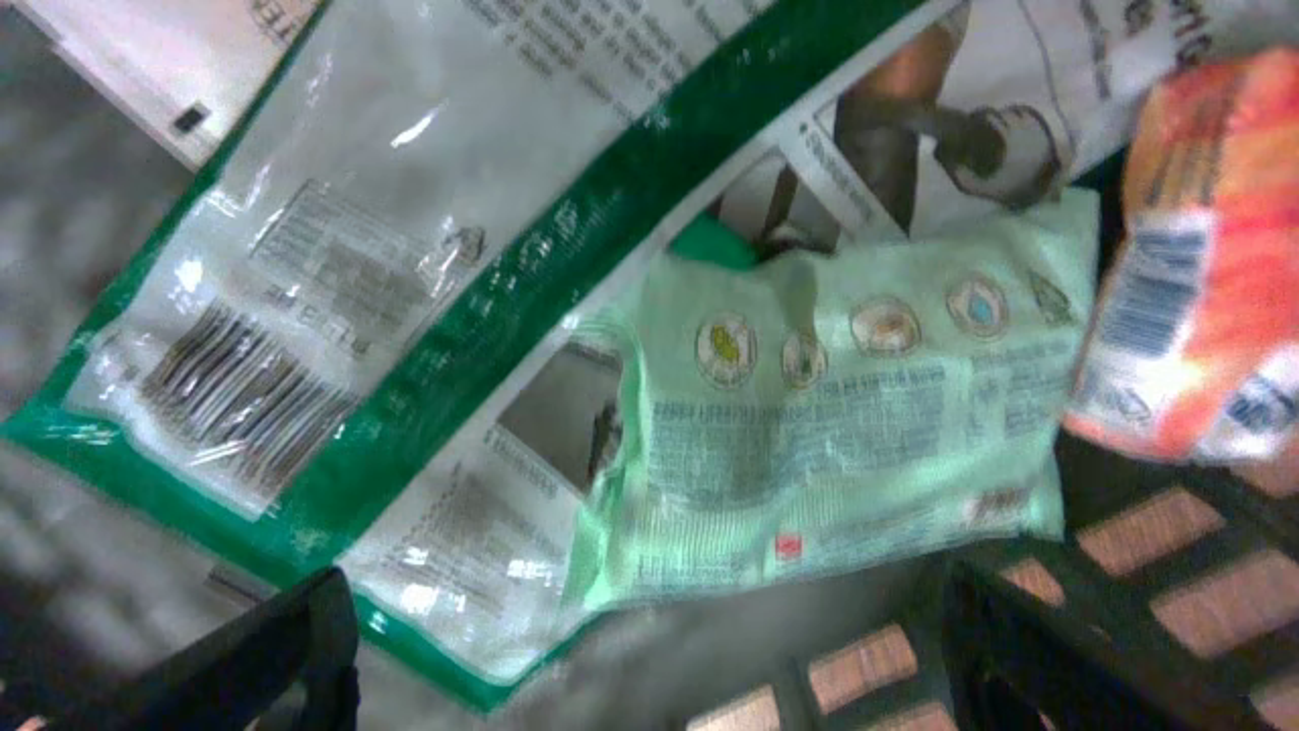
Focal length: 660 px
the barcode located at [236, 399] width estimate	1.4 inches
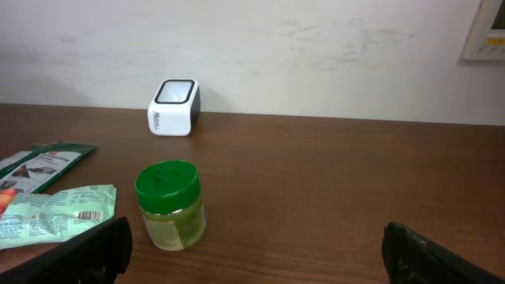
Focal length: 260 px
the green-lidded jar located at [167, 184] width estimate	2.4 inches
